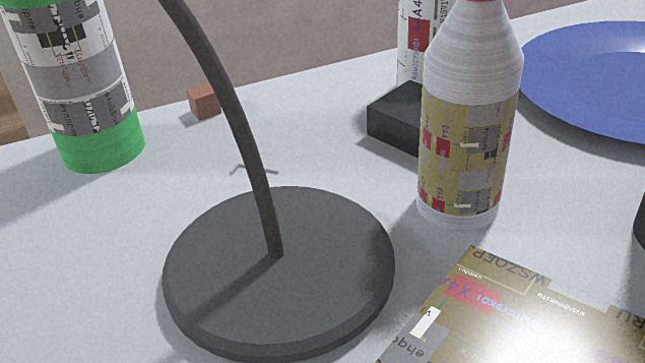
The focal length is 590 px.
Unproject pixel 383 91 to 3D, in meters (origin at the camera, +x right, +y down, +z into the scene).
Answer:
(0.060, -0.090, 0.600)

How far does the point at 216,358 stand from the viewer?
0.357 metres

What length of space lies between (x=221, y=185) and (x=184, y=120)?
0.119 meters

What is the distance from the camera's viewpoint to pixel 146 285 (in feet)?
1.340

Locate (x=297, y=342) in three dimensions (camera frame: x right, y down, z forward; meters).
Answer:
(-0.015, 0.093, 0.342)

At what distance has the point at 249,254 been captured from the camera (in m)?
0.401

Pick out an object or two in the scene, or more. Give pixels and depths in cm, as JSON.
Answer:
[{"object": "cube", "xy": [203, 102], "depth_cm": 56.9}, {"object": "bottle", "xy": [468, 103], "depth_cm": 36.8}, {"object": "plate", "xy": [610, 75], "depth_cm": 58.6}]

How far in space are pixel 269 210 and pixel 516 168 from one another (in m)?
0.225

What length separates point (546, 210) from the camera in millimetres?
445

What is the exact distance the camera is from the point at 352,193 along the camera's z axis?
0.474 m

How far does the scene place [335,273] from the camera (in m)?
0.383

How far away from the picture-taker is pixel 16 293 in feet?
1.343

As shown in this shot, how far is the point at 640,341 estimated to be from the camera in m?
0.322
